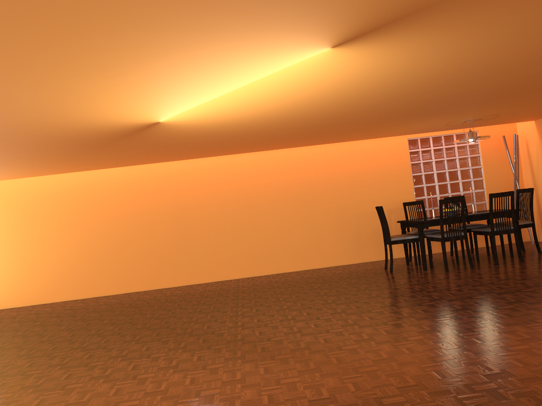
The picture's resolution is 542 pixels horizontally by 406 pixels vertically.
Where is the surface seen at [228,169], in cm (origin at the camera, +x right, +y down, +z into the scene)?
(-61, -48, 671)

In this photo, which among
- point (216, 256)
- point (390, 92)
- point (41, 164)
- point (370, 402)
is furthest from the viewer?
point (216, 256)

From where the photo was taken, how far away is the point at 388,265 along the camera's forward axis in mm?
6239

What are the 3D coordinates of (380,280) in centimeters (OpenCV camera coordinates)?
(119, 85, 511)

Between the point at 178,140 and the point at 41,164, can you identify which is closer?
the point at 178,140

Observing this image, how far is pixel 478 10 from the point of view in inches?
86.3

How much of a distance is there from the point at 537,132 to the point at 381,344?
5079mm

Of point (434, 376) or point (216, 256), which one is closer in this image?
point (434, 376)

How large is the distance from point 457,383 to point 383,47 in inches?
69.0

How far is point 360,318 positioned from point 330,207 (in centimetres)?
330

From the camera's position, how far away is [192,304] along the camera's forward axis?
16.6ft

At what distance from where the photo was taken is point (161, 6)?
69.5 inches

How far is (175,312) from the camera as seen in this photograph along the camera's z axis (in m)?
4.72

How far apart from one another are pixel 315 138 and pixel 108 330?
3.15 meters

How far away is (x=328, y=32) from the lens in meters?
2.25

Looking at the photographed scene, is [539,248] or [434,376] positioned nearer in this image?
[434,376]

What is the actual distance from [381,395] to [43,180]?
586 cm

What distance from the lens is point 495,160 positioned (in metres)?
6.95

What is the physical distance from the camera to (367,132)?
578 cm

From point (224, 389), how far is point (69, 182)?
502 centimetres

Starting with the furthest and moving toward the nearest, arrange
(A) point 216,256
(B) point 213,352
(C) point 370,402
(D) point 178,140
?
(A) point 216,256
(D) point 178,140
(B) point 213,352
(C) point 370,402

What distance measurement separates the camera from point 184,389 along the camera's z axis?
2.52 meters

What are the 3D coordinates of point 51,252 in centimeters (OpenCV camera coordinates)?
(-306, 69, 652)
